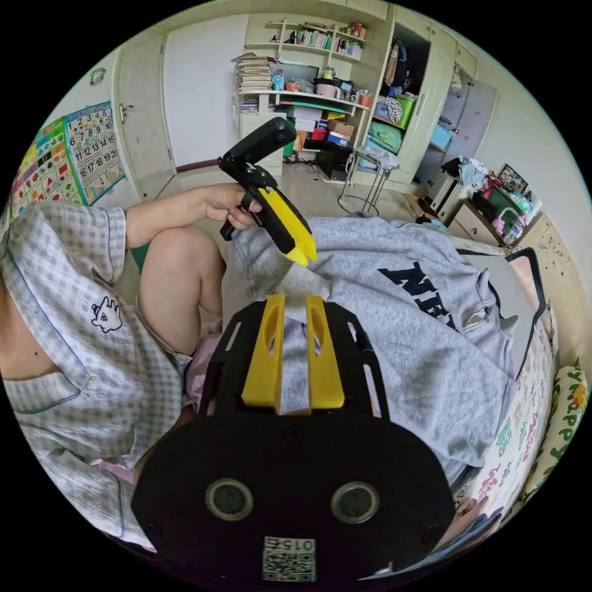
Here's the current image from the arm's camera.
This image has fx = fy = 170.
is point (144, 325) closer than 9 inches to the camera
no

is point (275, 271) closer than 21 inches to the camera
yes

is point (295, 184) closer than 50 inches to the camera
no

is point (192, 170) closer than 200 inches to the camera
yes

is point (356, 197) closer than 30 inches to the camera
no

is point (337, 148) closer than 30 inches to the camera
no

